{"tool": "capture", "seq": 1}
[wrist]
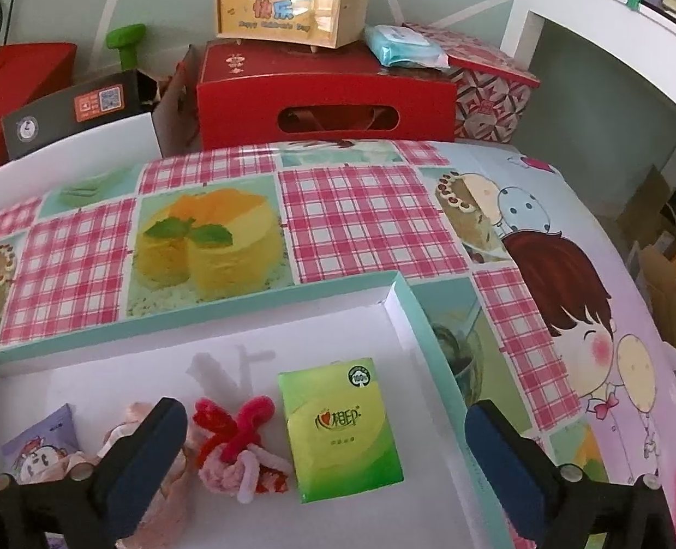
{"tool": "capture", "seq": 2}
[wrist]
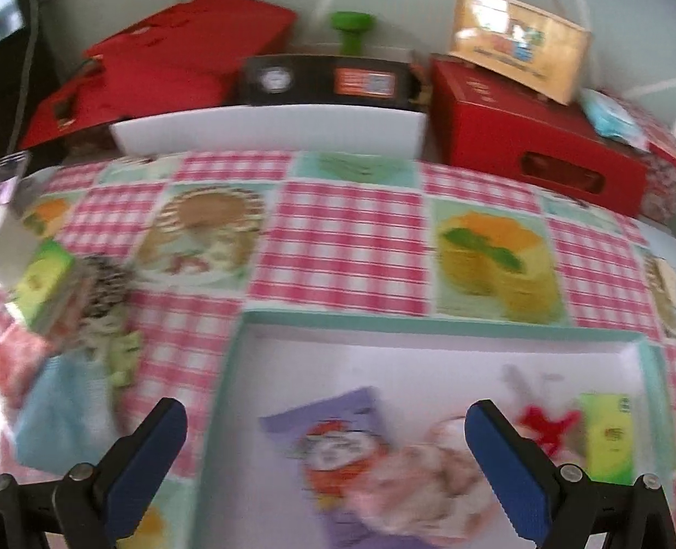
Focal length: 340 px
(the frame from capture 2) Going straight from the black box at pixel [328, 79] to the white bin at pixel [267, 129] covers 9 cm.
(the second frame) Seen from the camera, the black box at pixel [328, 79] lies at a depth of 31 cm.
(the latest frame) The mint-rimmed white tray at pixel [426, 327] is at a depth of 18 cm.
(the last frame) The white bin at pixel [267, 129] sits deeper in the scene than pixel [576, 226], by 8 cm.
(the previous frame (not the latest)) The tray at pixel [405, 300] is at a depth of 18 cm.
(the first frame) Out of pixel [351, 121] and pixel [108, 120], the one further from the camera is pixel [351, 121].
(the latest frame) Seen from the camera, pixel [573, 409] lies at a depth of 15 cm.
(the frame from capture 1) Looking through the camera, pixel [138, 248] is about 21 cm away.
